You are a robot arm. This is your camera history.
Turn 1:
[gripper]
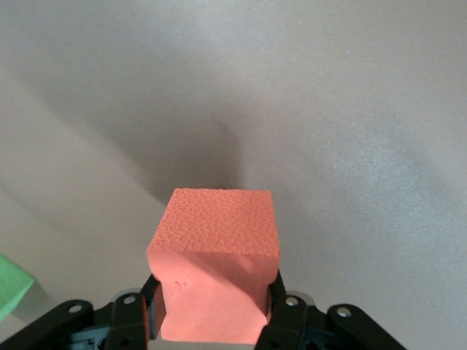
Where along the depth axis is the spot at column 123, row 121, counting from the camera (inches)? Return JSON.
{"answer_in": 8.5}
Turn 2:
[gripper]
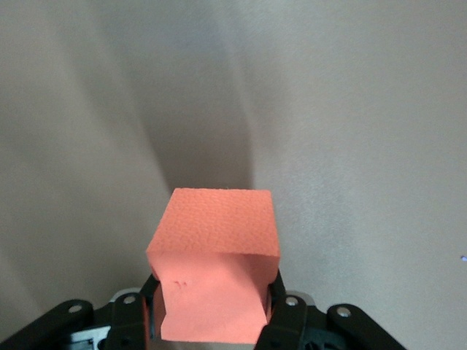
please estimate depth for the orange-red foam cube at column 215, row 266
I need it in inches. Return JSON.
{"answer_in": 5.0}
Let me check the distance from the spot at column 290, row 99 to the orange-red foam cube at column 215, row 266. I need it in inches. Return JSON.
{"answer_in": 5.1}
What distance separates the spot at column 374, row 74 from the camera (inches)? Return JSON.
{"answer_in": 7.5}
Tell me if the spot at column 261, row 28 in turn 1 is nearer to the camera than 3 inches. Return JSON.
{"answer": false}
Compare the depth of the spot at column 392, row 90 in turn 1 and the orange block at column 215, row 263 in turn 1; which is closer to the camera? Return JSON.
{"answer": "orange block at column 215, row 263 in turn 1"}
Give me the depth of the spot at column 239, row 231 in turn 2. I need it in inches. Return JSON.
{"answer_in": 5.4}
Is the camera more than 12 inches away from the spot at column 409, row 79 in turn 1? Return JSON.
{"answer": false}
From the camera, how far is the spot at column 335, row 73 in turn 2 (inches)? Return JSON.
{"answer_in": 7.6}
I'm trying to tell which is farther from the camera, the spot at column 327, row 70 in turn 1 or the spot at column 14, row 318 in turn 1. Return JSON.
{"answer": "spot at column 14, row 318 in turn 1"}
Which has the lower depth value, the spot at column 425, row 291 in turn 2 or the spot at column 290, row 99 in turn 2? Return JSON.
{"answer": "spot at column 290, row 99 in turn 2"}
